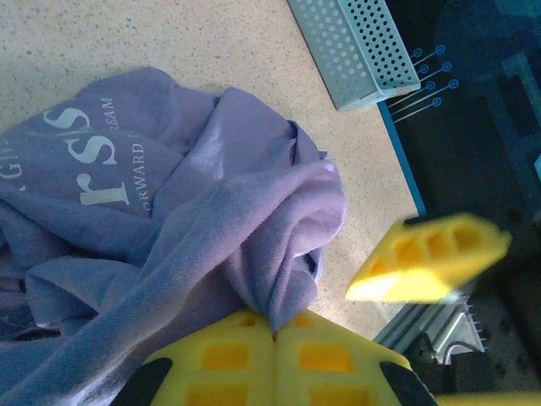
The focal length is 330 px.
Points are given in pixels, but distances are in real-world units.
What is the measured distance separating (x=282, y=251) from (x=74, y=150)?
0.191 m

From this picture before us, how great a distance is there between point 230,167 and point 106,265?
16.6 cm

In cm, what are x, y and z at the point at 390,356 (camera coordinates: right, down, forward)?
(2.4, 3.0, 6.4)

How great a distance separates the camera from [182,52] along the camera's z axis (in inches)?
14.56

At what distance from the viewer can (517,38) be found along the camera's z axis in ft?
1.841

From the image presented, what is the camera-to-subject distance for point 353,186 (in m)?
0.532

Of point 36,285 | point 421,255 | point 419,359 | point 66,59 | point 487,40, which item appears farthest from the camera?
point 487,40

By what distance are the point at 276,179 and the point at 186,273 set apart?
0.110 ft

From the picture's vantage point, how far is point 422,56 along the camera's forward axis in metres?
0.665

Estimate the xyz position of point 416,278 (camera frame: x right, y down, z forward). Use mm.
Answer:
(64, 34, 145)

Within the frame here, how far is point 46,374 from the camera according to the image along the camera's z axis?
76 millimetres

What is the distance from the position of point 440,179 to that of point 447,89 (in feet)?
0.595

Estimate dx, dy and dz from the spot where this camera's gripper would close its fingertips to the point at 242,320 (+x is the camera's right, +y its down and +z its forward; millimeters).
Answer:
(-8, -6, -14)

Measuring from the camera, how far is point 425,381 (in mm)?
425

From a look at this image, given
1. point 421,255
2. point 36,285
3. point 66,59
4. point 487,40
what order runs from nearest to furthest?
point 421,255 → point 36,285 → point 66,59 → point 487,40

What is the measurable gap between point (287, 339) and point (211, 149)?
0.819 ft

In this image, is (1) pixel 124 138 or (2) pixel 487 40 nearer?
(1) pixel 124 138

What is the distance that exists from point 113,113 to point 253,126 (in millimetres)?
140

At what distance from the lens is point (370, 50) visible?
0.675 meters

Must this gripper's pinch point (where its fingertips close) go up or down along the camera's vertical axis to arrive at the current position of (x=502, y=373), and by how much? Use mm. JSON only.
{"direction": "down", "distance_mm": 48}

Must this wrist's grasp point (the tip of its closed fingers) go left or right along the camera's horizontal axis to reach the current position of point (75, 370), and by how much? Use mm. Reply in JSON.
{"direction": "left", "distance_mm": 46}

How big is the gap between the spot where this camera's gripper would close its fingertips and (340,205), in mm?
42

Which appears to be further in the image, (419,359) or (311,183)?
(419,359)

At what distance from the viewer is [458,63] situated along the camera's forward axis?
2.054 ft

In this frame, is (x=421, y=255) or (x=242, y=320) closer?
(x=242, y=320)

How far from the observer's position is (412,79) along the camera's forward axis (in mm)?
639

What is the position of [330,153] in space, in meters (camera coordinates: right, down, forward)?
(0.093, -0.076, 0.513)
